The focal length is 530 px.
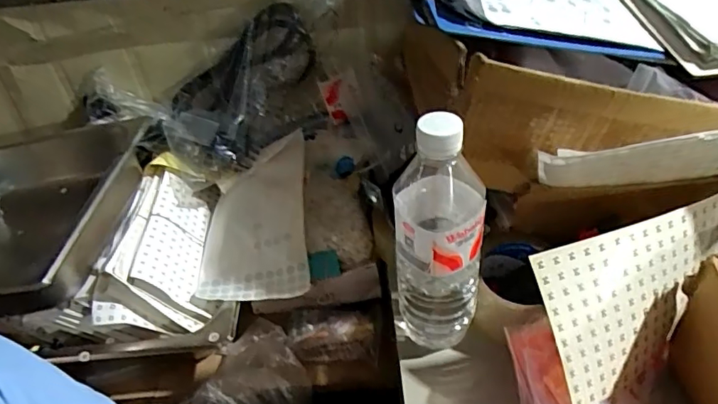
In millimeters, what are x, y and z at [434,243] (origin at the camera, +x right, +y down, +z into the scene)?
(57, 31, 401)

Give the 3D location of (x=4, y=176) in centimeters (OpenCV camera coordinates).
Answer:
(-45.6, -3.3, 68.8)

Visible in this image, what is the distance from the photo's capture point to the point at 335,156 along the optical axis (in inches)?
26.14

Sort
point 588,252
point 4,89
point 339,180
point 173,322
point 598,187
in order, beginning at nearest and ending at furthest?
point 588,252 < point 598,187 < point 173,322 < point 339,180 < point 4,89

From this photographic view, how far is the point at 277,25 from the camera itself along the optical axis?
0.646 meters

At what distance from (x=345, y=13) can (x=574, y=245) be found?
422 mm

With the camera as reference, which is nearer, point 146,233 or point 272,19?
point 146,233

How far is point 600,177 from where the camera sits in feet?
1.457

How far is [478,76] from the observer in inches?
15.61

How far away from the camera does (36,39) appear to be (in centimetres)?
69.4

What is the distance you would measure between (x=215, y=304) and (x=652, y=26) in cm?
49.1

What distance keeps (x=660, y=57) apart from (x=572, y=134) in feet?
0.334

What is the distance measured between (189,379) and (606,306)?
420 millimetres

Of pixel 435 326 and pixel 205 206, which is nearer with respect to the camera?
pixel 435 326

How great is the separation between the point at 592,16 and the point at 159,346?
509 millimetres

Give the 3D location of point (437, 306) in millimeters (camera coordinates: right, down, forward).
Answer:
(66, 88, 448)

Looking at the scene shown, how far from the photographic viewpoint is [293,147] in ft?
2.162

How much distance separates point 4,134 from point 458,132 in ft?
2.297

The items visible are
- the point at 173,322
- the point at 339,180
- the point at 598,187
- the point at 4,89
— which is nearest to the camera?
the point at 598,187

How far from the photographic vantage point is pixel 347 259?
583 millimetres

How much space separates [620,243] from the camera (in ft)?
1.321

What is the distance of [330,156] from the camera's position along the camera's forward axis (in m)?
0.665

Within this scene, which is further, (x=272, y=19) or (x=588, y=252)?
(x=272, y=19)
